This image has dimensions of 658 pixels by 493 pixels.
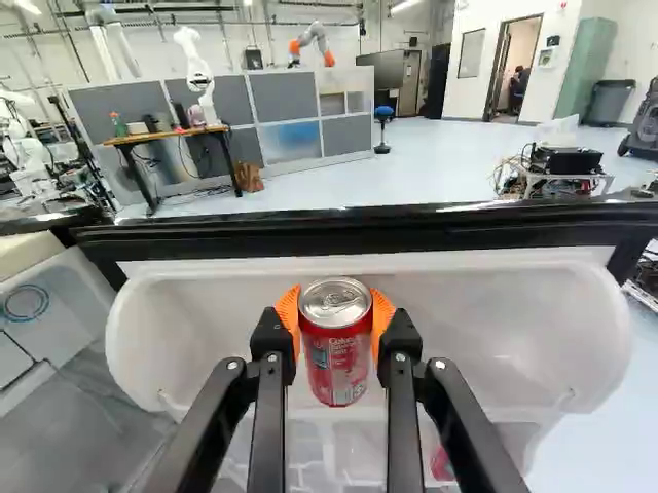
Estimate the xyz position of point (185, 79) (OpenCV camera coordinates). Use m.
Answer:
(-1.609, -1.851, 2.536)

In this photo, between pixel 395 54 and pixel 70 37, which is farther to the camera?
pixel 395 54

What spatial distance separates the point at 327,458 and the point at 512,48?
8.60 metres

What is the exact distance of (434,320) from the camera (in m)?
0.23

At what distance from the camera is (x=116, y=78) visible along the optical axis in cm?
283.3

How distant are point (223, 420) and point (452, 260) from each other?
17.5 cm

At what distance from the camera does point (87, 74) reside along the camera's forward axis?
5.57m

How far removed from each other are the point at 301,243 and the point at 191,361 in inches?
6.90

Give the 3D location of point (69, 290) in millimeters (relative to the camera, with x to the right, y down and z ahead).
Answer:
(-281, 36, 249)

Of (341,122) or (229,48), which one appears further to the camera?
(229,48)

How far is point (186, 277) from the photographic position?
0.20 metres

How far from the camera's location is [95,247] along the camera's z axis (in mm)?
206

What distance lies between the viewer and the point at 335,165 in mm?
3727

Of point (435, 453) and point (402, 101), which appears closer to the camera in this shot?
point (435, 453)

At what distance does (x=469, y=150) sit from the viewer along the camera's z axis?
396.3cm

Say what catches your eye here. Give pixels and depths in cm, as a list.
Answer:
- red can (337, 361): 17.6 cm

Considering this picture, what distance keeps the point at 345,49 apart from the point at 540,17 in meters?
4.91

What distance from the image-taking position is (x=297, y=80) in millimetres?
3052
